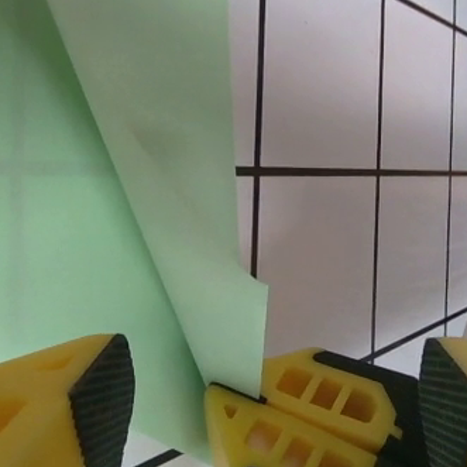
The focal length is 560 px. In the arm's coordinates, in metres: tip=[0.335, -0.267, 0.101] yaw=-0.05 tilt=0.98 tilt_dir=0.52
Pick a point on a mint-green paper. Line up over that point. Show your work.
Mint-green paper: at (93, 119)
Spot straight below the gripper: (10, 285)
Error right in the image ≈ 0.025 m
Error up in the image ≈ 0.047 m
Image right, in the arm's axes = (cos(yaw), sin(yaw)) = (cos(-0.05), sin(-0.05)) = (0.999, -0.050)
Image up, in the arm's axes = (-sin(yaw), cos(yaw)) = (0.050, 0.999)
Move = error right · image right + error up · image up = 0.025 · (0.999, -0.050) + 0.047 · (0.050, 0.999) = (0.027, 0.046) m
Target = tip + move = (0.335, -0.267) + (0.027, 0.046) = (0.362, -0.221) m
Length of the move = √(0.027² + 0.046²) = 0.053 m
Already lined up (within 0.02 m)? 0.053 ≥ 0.02, so no
